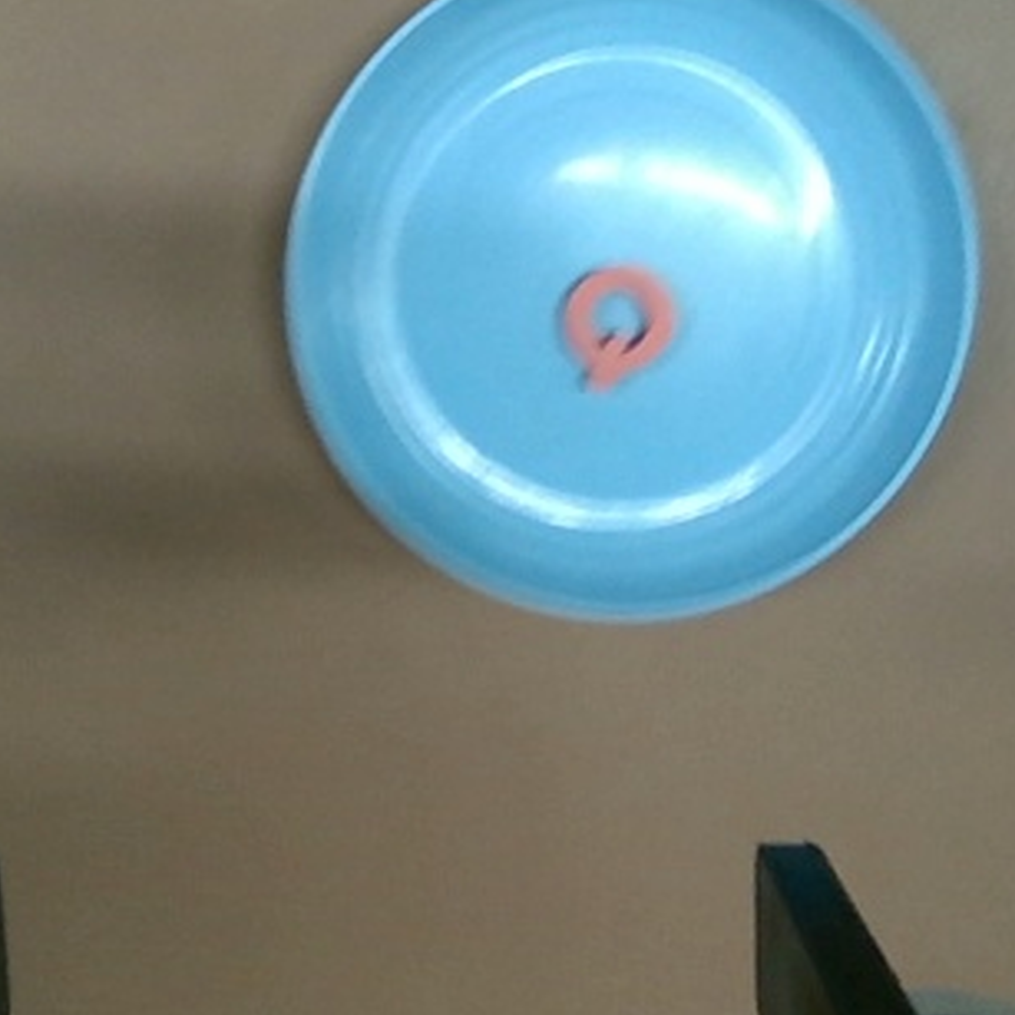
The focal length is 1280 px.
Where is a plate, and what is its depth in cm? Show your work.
Location: (791, 160)
Edges: (282, 277), (976, 277)
Size in the image = 976 - 282 = 694 px
Actual size ≈ 19.8 cm
Depth = focal length * actual size / size in the image = 1280 * 19.8 / 694 = 36.5 cm
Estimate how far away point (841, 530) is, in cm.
37.5
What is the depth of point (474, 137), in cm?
37.9
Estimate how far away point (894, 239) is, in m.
0.376
